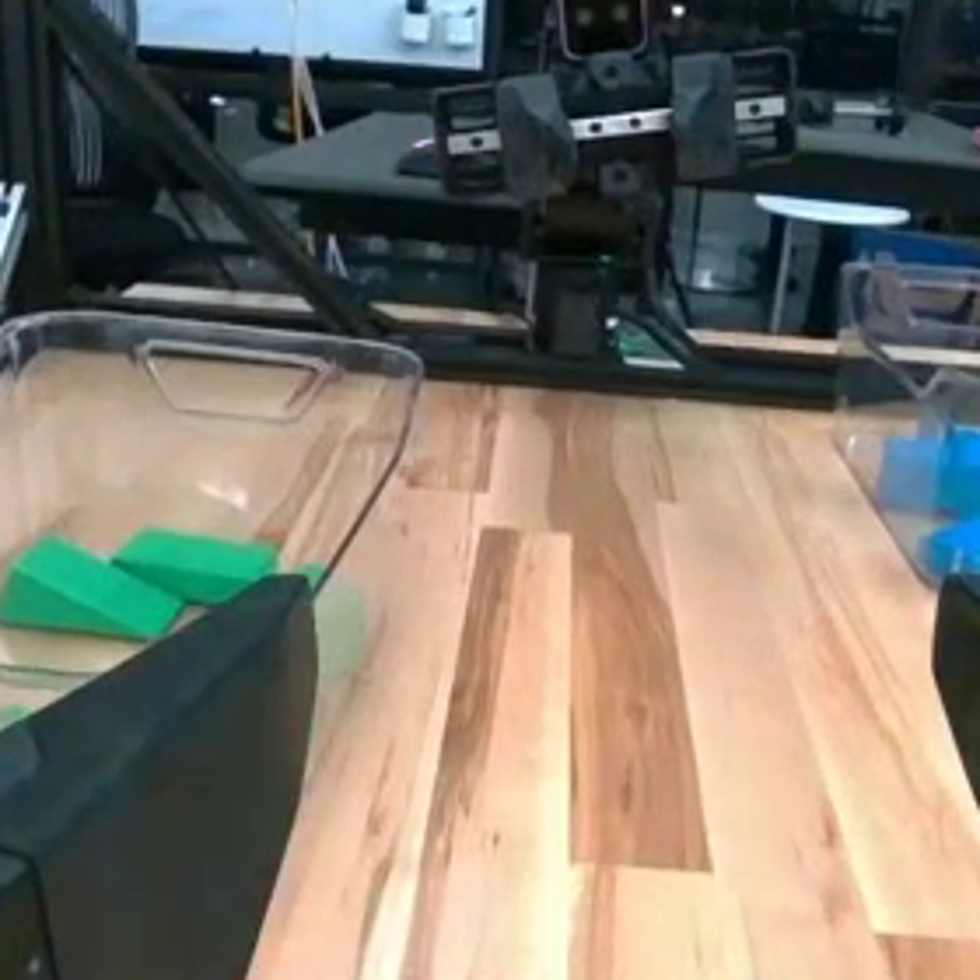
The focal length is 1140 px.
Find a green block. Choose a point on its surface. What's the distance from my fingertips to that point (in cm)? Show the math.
Where the fingertips would meet: at (646, 620), depth: about 10.9 cm
Green block: at (71, 596), depth: about 43.0 cm
Ahead = object depth - fingertip depth = 43.0 - 10.9 = 32.1 cm
Right of the fingertips: about -18.6 cm
Down from the fingertips: about 4.6 cm
Straight-line distance = sqrt(ahead^2 + right^2 + down^2) = sqrt(32.1^2 + (-18.6)^2 + 4.6^2) = 37.4 cm
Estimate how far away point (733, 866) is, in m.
0.35
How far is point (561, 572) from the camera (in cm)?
52.3
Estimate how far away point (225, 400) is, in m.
0.70
